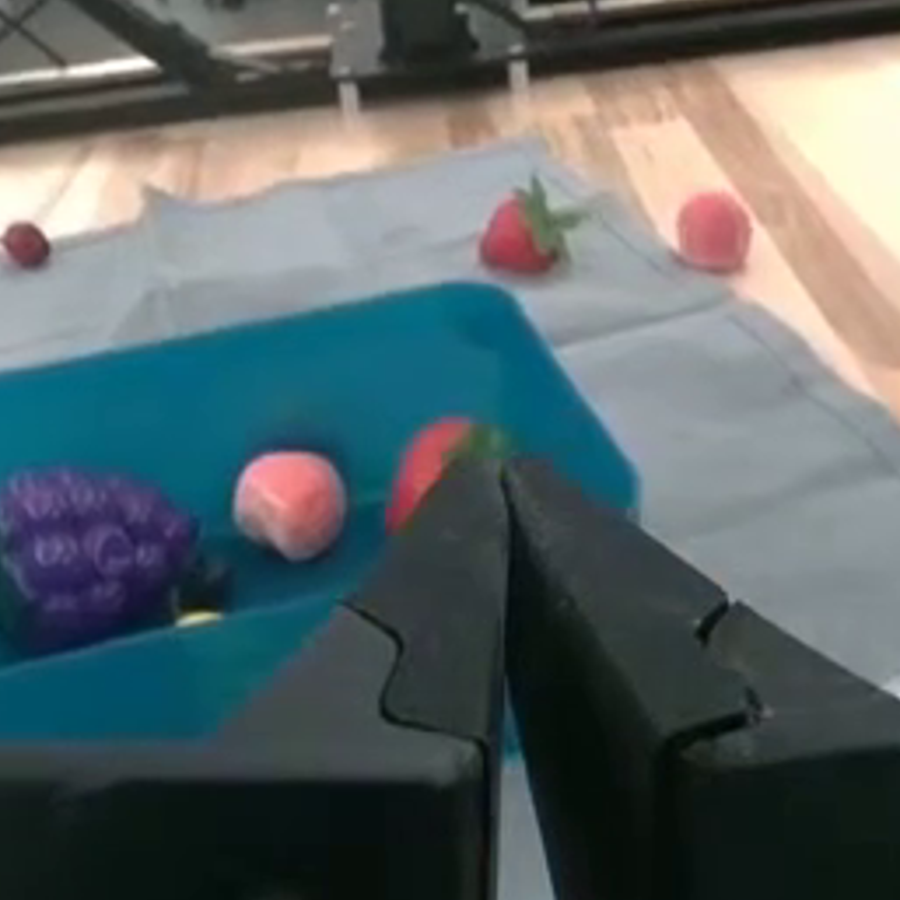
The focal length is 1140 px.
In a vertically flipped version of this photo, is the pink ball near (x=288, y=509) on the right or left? Left.
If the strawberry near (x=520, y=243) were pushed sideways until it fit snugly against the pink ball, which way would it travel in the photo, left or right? Left.
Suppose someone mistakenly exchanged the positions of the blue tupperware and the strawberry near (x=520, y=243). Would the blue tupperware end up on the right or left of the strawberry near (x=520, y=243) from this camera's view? Right.
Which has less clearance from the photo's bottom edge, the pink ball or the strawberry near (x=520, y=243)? The pink ball.
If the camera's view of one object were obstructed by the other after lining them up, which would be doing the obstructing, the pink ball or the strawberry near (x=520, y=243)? The pink ball.
